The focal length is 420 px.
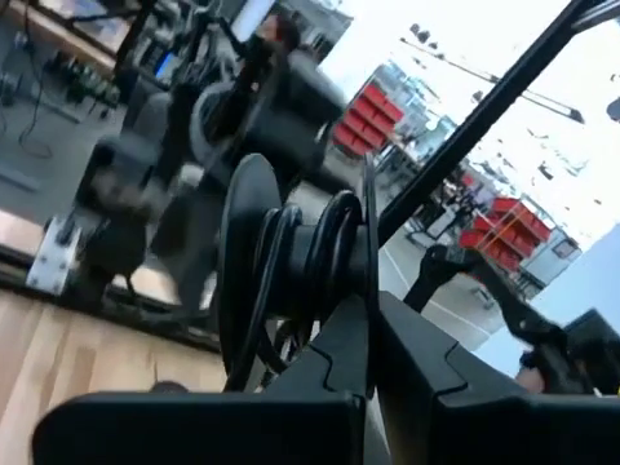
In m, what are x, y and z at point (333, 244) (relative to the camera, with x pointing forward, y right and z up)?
(0.117, 0.007, -0.003)

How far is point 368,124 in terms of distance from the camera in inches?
209.48

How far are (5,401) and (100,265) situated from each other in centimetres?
22.8

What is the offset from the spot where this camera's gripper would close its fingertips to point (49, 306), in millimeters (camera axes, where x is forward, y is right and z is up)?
(543, -413, -94)

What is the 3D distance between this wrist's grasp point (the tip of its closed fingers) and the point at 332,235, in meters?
0.022

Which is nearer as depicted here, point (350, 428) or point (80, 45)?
point (350, 428)

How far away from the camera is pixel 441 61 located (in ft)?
16.126

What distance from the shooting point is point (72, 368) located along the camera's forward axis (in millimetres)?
597

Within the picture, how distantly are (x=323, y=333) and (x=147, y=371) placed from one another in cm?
68.4

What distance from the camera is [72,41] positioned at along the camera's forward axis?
5.619 feet

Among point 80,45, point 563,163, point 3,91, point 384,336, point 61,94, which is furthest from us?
point 563,163

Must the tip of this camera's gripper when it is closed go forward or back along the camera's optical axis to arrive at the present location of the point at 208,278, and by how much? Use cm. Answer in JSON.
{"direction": "forward", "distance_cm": 13.1}

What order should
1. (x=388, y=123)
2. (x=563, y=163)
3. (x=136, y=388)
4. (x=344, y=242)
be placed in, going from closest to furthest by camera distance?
(x=344, y=242) < (x=136, y=388) < (x=563, y=163) < (x=388, y=123)

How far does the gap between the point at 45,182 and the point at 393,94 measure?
13.388ft

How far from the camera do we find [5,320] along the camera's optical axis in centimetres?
58.9

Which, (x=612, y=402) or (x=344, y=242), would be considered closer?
(x=612, y=402)

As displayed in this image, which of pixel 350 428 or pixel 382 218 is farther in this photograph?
pixel 382 218

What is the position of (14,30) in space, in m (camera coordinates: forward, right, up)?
(1.755, -1.210, 0.831)

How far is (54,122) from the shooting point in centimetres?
267.1

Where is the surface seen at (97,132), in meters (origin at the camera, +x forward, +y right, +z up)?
(2.929, -1.461, 0.690)

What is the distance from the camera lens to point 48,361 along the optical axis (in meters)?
0.582

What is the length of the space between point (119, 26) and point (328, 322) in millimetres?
2496

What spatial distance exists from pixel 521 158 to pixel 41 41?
15.117 ft

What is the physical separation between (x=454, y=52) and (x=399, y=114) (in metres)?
0.930

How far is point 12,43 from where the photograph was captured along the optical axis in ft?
5.846

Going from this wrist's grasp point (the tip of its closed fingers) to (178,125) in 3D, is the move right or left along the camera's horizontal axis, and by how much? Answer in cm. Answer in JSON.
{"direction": "left", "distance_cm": 20.1}

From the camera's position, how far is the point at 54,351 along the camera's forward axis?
0.601m
